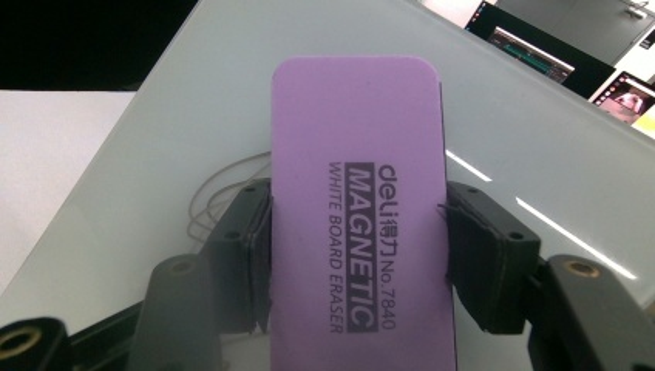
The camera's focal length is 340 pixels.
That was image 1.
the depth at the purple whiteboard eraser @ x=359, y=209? approximately 3.4 in
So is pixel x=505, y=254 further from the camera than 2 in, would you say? yes
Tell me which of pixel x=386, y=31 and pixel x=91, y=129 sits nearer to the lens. pixel x=386, y=31
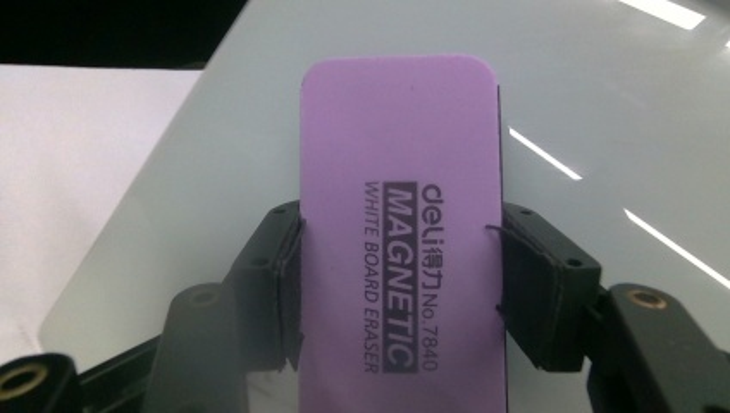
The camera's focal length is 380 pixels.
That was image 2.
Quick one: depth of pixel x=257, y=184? approximately 6.3 in
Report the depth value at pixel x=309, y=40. approximately 6.1 in
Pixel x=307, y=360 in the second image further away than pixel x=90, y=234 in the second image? no
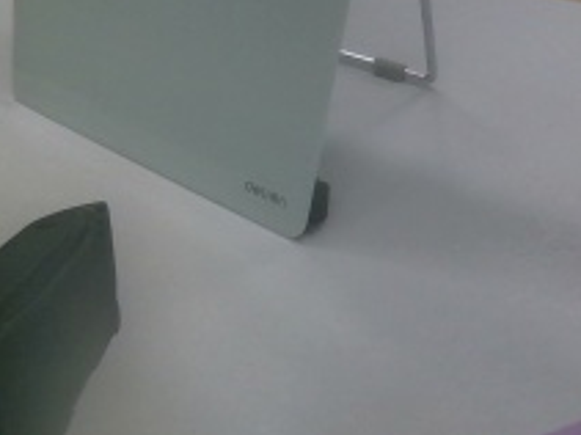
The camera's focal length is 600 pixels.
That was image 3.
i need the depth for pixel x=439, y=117 approximately 11.9 in
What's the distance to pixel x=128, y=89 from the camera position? approximately 11.1 in
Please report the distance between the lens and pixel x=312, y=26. approximately 8.3 in
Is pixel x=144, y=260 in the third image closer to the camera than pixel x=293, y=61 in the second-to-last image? no
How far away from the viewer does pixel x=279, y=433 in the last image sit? approximately 7.1 in
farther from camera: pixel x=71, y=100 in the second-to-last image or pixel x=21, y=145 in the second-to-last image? pixel x=71, y=100 in the second-to-last image
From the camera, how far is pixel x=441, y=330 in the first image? approximately 3.2 in
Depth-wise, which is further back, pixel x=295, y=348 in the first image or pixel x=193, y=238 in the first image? pixel x=193, y=238 in the first image
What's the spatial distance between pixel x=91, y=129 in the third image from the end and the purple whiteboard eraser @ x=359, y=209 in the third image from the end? approximately 17.0 in
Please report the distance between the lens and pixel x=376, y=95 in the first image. approximately 3.4 in
